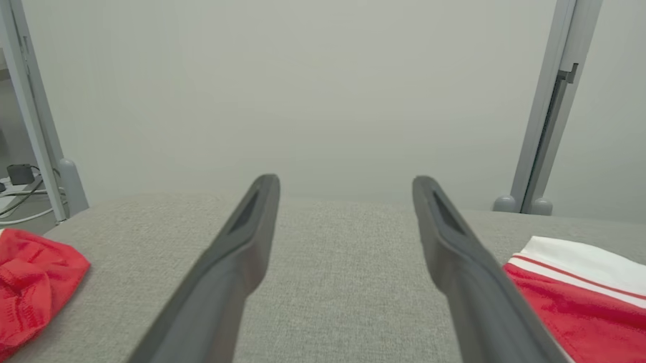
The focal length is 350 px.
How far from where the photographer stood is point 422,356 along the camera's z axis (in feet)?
0.746

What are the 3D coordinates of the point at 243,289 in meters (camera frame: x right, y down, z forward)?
(-0.017, 0.023, 0.078)

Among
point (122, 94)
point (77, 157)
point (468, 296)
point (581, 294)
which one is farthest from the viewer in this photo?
point (77, 157)

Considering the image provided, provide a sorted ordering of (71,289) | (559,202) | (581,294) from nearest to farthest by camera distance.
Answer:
(581,294)
(71,289)
(559,202)

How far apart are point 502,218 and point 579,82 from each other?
354 mm

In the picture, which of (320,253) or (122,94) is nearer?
(320,253)

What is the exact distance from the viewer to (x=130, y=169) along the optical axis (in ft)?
2.725

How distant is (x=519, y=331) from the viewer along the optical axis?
2.38 inches

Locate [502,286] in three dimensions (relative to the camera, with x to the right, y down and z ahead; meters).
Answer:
(0.036, 0.021, 0.069)

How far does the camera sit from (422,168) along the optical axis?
2.223ft

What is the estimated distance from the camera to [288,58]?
0.639 metres

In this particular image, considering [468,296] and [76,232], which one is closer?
[468,296]

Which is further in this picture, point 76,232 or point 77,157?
point 77,157

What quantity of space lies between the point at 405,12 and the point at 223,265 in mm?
594

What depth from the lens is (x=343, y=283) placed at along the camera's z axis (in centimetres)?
29.2

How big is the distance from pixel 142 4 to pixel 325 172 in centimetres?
46.0

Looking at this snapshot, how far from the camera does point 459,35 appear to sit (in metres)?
0.560

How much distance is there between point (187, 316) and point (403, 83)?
61.0cm

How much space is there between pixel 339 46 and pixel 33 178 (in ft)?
3.761

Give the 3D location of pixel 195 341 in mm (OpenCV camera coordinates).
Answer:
(-21, 27, 61)

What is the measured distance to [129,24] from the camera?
2.200 ft

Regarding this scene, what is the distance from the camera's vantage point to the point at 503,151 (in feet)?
2.079

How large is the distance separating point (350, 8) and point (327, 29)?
0.054 meters
